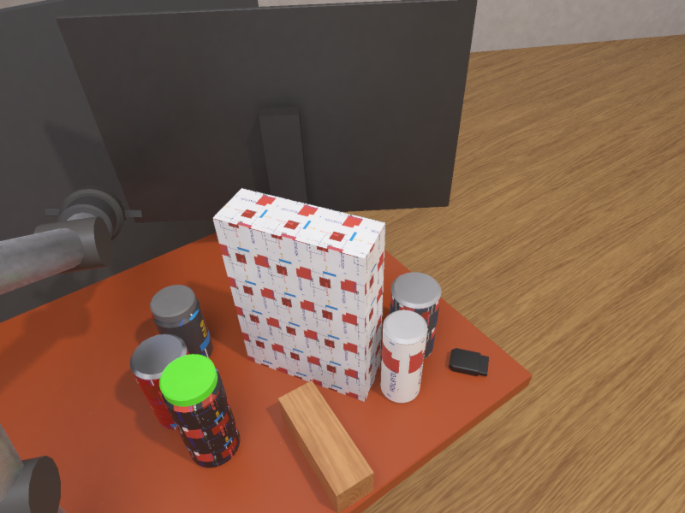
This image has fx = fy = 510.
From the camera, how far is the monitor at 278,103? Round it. The monitor at 278,103 sits about 28 inches away.
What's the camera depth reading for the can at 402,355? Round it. Close to 24 inches.
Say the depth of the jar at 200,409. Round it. Its depth is about 21 inches.
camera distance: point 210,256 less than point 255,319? no
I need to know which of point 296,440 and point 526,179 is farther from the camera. Point 526,179.
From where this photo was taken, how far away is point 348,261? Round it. Roughly 20 inches from the viewpoint.
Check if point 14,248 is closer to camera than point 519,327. yes
